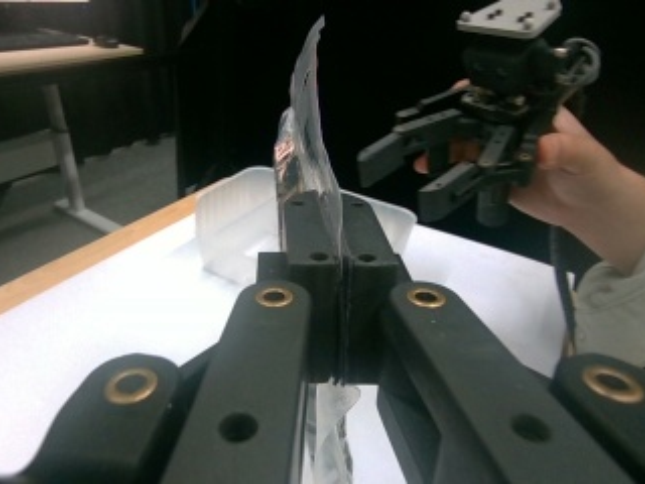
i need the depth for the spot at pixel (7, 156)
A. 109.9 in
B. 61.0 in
B.
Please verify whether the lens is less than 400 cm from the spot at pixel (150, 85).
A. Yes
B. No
A.
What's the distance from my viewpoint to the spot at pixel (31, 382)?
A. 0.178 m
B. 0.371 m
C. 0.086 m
B.
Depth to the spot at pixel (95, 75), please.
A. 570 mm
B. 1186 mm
B.
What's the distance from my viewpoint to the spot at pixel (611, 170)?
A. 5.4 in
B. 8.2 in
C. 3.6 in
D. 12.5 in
D.
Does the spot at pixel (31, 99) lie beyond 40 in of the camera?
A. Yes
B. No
A.
